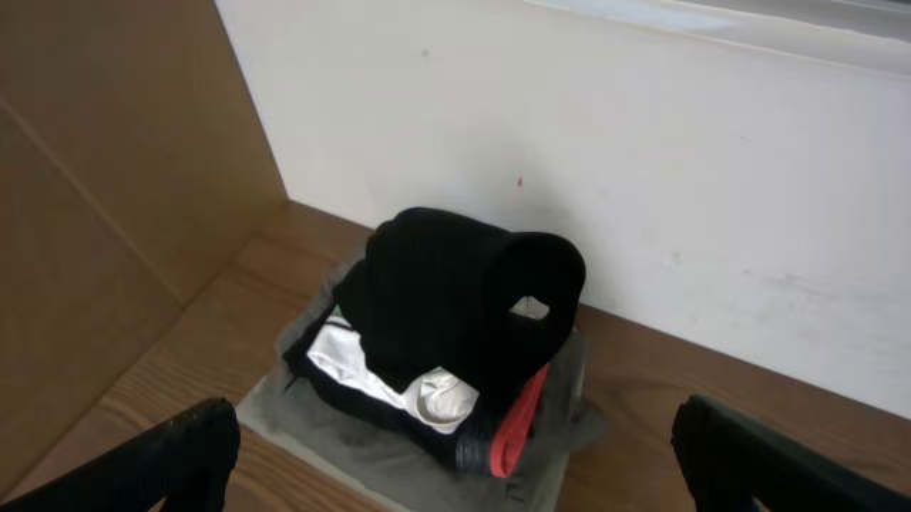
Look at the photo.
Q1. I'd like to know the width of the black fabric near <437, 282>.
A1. Approx. 0.222 m.

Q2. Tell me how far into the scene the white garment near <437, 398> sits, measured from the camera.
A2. Approx. 0.431 m.

